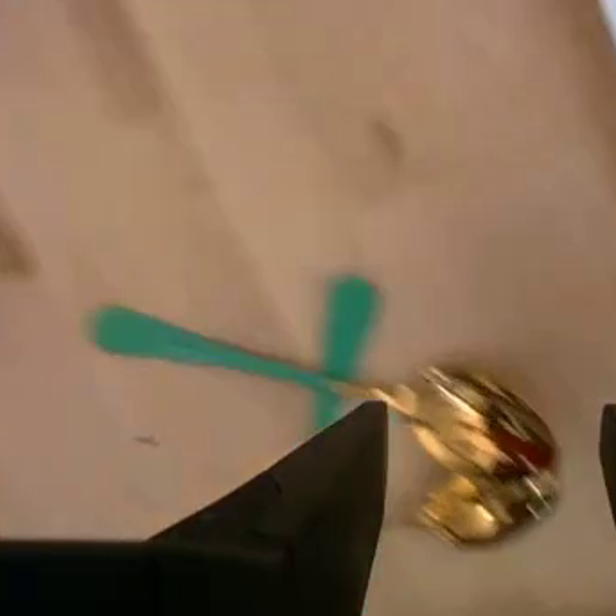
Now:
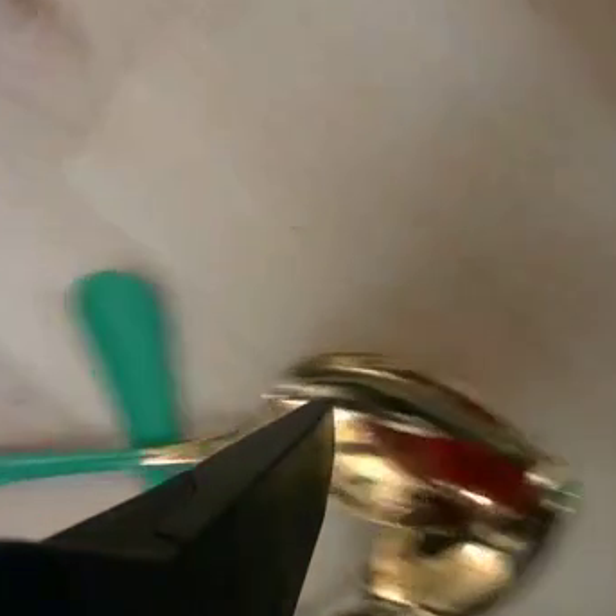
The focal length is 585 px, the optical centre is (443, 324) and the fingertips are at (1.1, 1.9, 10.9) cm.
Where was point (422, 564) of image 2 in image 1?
[457, 504]
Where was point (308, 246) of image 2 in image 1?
[461, 296]
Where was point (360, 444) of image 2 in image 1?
[474, 426]
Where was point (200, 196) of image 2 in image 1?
[422, 255]
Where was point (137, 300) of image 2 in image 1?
[362, 297]
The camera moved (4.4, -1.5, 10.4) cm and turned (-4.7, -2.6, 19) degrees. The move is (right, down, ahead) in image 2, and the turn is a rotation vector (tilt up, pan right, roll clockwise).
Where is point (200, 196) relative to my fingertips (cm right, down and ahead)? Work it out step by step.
In image 1: (422, 255)
Lens distortion: small
Corrected for the turn = (422, 255) rotated by (4.7, 2.6, -19) degrees = (418, 213)
Shift in x = 418 - 200 = 218 px
Pixels from centre = 418 - 443 = -25 px
Depth = (focal length * move right - pixels from centre * move ahead) / shift = (585 * 4.4 - (-25) * 10.4) / 218 = (2574 - (-260)) / 218 = 2834 / 218 = 13.0 cm
Right of the camera = (x - centre x) * depth / focal length = (200 - 443) * 13.0 / 585 = -5.4 cm
Down from the camera = (y - centre y) * depth / focal length = (196 - 324) * 13.0 / 585 = -2.8 cm
Offset = (right, down, depth) - fingertips = (-5.4, -2.8, 13.0) - (1.1, 1.9, 10.9) = (-6.5, -4.7, 2.1) cm
Between the fingers? no
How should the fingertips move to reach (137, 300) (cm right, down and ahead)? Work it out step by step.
In image 1: (362, 297)
Lens distortion: small
Corrected for the turn = (362, 297) rotated by (4.7, 2.6, -19) degrees = (376, 273)
Shift in x = 376 - 137 = 239 px
Pixels from centre = 376 - 443 = -67 px
Depth = (focal length * move right - pixels from centre * move ahead) / shift = (585 * 4.4 - (-67) * 10.4) / 239 = (2574 - (-696.8)) / 239 = 3270.8 / 239 = 13.7 cm
Right of the camera = (x - centre x) * depth / focal length = (137 - 443) * 13.7 / 585 = -7.2 cm
Down from the camera = (y - centre y) * depth / focal length = (300 - 324) * 13.7 / 585 = -0.6 cm
Offset = (right, down, depth) - fingertips = (-7.2, -0.6, 13.7) - (1.1, 1.9, 10.9) = (-8.3, -2.5, 2.8) cm
Between the fingers? no
